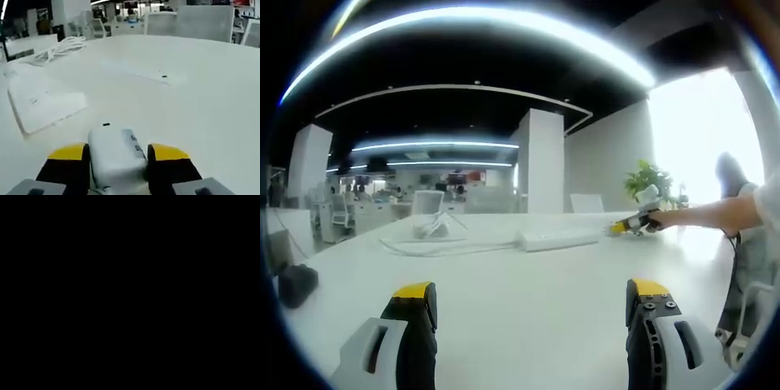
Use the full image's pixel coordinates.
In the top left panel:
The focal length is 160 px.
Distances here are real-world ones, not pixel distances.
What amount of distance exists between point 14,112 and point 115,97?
179 millimetres

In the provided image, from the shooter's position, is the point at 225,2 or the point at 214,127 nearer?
the point at 214,127

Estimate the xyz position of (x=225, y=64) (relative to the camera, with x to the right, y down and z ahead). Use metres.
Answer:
(0.259, -0.080, 0.360)

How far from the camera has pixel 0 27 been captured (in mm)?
1171

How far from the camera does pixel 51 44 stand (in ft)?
6.52

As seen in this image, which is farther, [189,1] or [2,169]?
[189,1]

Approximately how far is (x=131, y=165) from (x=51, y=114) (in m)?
0.13

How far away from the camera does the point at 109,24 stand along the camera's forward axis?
3.15 m

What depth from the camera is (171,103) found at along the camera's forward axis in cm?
22.2

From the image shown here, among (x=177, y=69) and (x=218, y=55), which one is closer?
(x=177, y=69)

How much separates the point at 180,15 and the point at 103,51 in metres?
0.73

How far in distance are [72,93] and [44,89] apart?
0.164 ft

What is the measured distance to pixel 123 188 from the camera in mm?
98

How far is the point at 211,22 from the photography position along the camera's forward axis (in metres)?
0.77

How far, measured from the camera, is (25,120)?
158 millimetres

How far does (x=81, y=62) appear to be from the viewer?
0.45 metres
